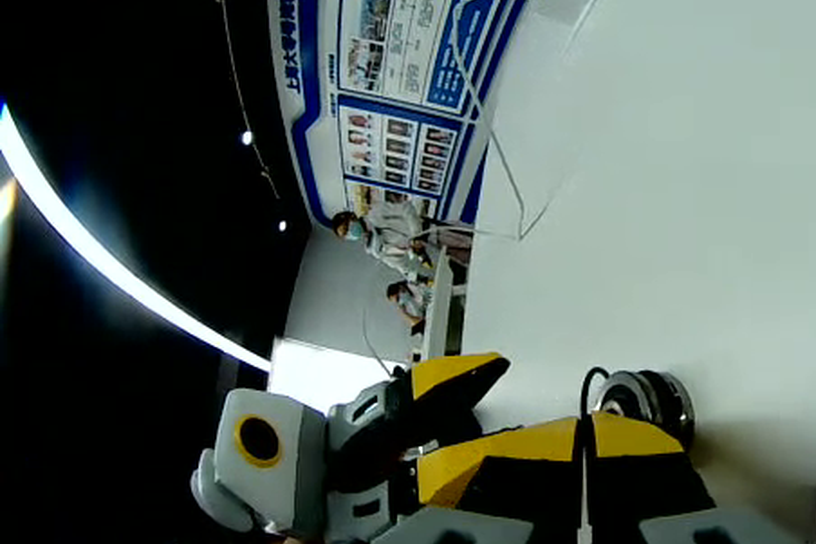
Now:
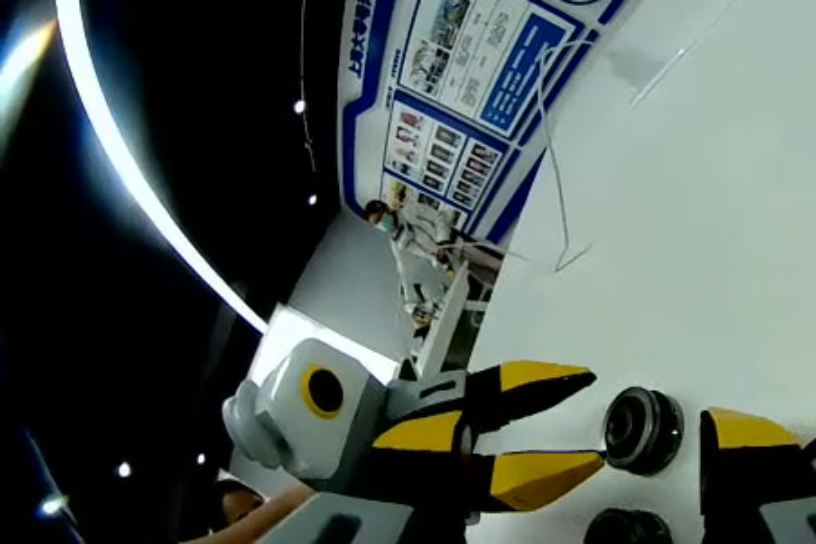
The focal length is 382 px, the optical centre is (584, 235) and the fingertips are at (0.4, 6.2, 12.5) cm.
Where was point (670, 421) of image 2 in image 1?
[674, 407]
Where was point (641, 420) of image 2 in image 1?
[637, 407]
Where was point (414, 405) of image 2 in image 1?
[350, 430]
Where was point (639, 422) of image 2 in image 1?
[636, 409]
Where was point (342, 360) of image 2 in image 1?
[271, 402]
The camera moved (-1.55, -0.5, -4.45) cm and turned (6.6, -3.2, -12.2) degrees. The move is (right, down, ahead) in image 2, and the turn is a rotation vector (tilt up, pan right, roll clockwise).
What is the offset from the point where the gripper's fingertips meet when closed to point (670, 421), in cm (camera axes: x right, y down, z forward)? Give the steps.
In image 1: (674, 407)
Lens distortion: significant, but it mostly cancels in the depth
With the camera's turn undone = (674, 407) rotated by (-6.6, 3.2, 12.2) degrees = (657, 485)
Disparity in y = 485 - 421 = 64 px
Pixels from centre = 485 - 235 = 250 px
Depth = (focal length * move down - pixels from centre * move ahead) / disparity = (382 * (-0.5) - 250 * (-4.45)) / 64 = (-191 - (-1112.5)) / 64 = 921.5 / 64 = 14.4 cm
Right of the camera ≈ 3.6 cm
Down from the camera ≈ 7.8 cm
Offset = (right, down, depth) - fingertips = (3.6, 7.8, 14.4) - (0.4, 6.2, 12.5) = (3.2, 1.6, 1.9) cm
Between the fingers? no
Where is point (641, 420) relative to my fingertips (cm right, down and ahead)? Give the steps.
In image 1: (637, 407)
Lens distortion: significant, but it mostly cancels in the depth
With the camera's turn undone = (637, 407) rotated by (-6.6, 3.2, 12.2) degrees = (618, 475)
Disparity in y = 475 - 420 = 55 px
Pixels from centre = 475 - 235 = 240 px
Depth = (focal length * move down - pixels from centre * move ahead) / disparity = (382 * (-0.5) - 240 * (-4.45)) / 55 = (-191 - (-1068)) / 55 = 877 / 55 = 15.9 cm
Right of the camera ≈ 2.6 cm
Down from the camera ≈ 8.4 cm
Offset = (right, down, depth) - fingertips = (2.6, 8.4, 15.9) - (0.4, 6.2, 12.5) = (2.2, 2.2, 3.4) cm
Between the fingers? no
